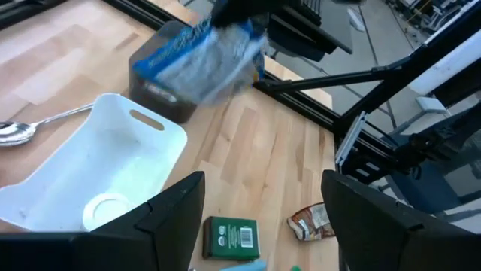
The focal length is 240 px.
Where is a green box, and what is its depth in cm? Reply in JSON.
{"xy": [231, 237], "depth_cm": 36.4}
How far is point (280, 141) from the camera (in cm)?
58.1
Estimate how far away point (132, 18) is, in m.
0.585
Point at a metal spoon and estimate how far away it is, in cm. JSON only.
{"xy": [17, 132], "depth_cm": 32.6}
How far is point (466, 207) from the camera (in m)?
1.407
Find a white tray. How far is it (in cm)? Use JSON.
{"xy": [116, 158], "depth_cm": 37.8}
